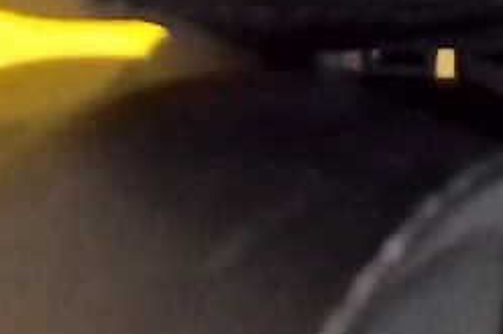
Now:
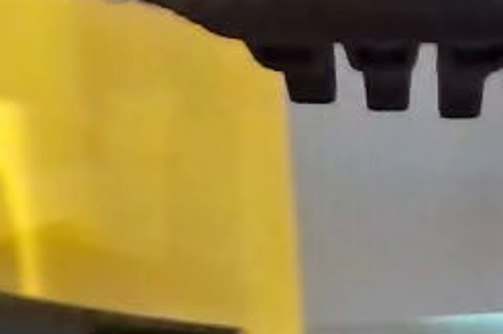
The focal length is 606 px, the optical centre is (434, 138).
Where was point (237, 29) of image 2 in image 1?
on the gripper
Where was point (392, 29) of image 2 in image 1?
on the gripper
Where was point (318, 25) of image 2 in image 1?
on the gripper
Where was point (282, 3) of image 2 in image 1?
on the gripper
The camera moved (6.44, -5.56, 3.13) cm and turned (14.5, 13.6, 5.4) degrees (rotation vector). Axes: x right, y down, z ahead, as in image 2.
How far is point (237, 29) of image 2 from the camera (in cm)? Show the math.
In image 1: it moves with the camera, so can't triangulate
Estimated depth ≈ 7.5 cm
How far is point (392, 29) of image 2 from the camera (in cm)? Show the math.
In image 1: it moves with the camera, so can't triangulate
Estimated depth ≈ 7.7 cm
